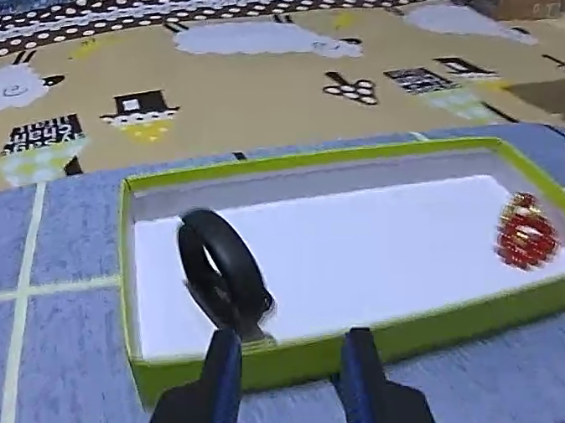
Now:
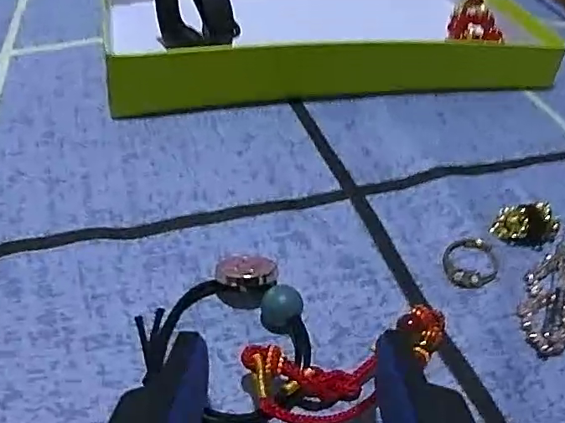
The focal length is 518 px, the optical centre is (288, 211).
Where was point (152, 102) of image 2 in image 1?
hidden
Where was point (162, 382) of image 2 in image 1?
on the gripper
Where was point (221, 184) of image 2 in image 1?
out of view
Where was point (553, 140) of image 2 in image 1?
out of view
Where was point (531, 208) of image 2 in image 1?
out of view
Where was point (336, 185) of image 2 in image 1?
out of view
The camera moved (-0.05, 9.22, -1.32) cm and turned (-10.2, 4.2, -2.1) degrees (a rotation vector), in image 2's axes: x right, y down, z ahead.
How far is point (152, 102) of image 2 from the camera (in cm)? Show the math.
In image 1: hidden, so can't triangulate
Depth ~ 23.4 cm
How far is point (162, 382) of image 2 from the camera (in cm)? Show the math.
In image 1: it moves with the camera, so can't triangulate
Depth ~ 9.6 cm
